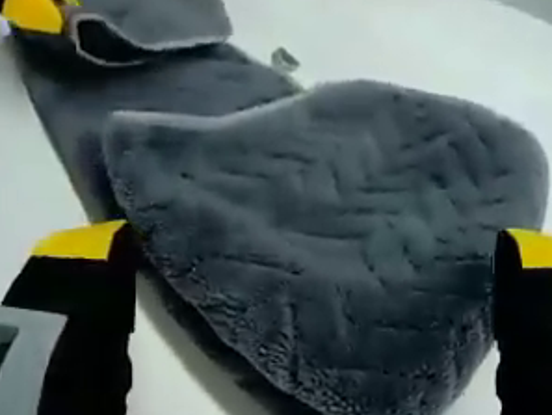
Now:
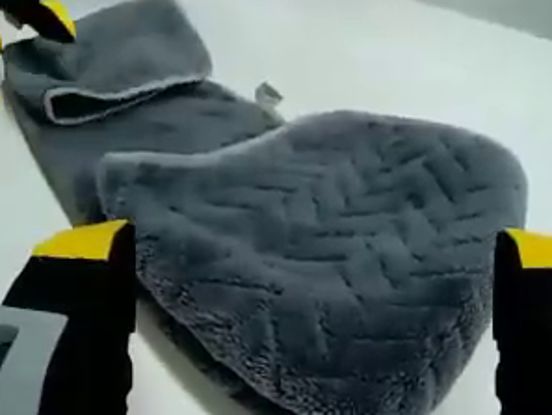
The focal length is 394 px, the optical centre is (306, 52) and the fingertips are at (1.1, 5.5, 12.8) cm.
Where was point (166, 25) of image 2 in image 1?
out of view
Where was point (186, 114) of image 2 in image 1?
[201, 76]
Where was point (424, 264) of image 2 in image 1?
[447, 249]
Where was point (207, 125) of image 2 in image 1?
[222, 88]
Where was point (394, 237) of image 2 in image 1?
[417, 218]
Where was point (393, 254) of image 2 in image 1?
[415, 236]
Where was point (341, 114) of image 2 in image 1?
[362, 84]
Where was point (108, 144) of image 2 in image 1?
[118, 102]
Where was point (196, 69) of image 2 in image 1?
[215, 32]
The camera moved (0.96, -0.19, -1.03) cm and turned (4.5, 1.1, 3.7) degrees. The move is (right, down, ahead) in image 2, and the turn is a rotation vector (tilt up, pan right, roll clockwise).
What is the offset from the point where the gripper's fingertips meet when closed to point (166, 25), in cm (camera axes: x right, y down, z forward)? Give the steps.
In image 1: out of view, so can't triangulate
Depth by eye ≈ 33.5 cm
Right of the camera ≈ -12.5 cm
Down from the camera ≈ -2.5 cm
Offset = (right, down, depth) - fingertips = (-12.5, -2.5, 33.5) - (1.1, 5.5, 12.8) = (-13.6, -8.0, 20.7) cm
Between the fingers? no
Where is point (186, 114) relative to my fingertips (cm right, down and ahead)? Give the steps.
In image 1: (201, 76)
Lens distortion: small
With the camera's turn undone = (201, 76) rotated by (-4.5, -1.1, -3.7) degrees = (195, 115)
Shift in x = 195 - 186 = 9 px, too small to triangulate
Depth by eye ≈ 27.1 cm
Right of the camera ≈ -8.6 cm
Down from the camera ≈ 4.4 cm
Offset = (right, down, depth) - fingertips = (-8.6, 4.4, 27.1) - (1.1, 5.5, 12.8) = (-9.7, -1.1, 14.3) cm
Between the fingers? no
